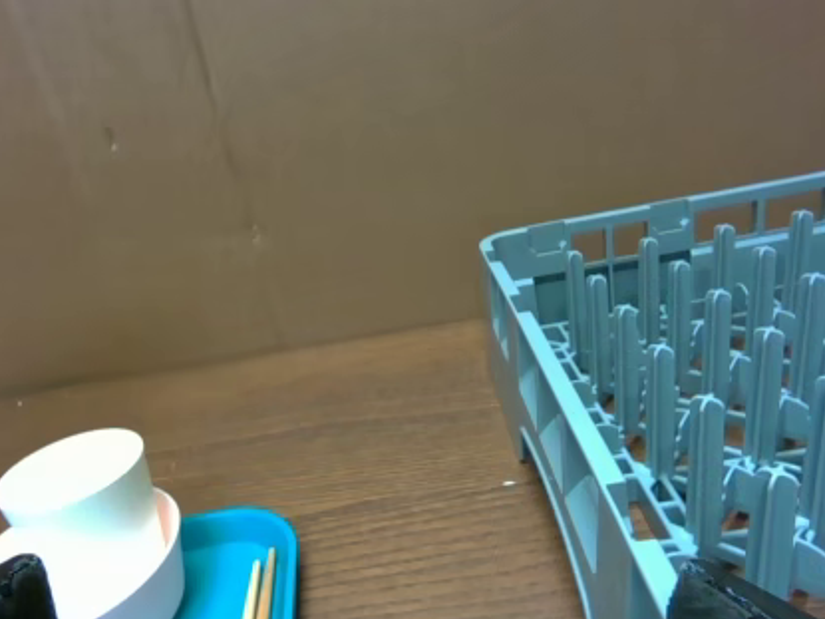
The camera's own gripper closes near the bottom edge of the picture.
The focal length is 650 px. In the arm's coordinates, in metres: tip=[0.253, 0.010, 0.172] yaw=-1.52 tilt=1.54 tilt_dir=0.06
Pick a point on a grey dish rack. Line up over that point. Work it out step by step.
Grey dish rack: at (762, 399)
Going straight down, the gripper lands: below the picture
Error right in the picture ≈ 0.182 m
Error up in the picture ≈ 0.216 m
Picture right, in the arm's axes = (cos(yaw), sin(yaw)) = (cos(-1.52), sin(-1.52)) = (0.051, -0.999)
Picture up, in the arm's axes = (-sin(yaw), cos(yaw)) = (0.999, 0.051)
Move = error right × picture right + error up × picture up = 0.182 × (0.051, -0.999) + 0.216 × (0.999, 0.051) = (0.225, -0.171) m
New position = tip + move = (0.253, 0.010) + (0.225, -0.171) = (0.478, -0.161) m
Length of the move = √(0.225² + (-0.171)²) = 0.283 m
Lined up already (within 0.02 m)? 0.283 ≥ 0.02, so no
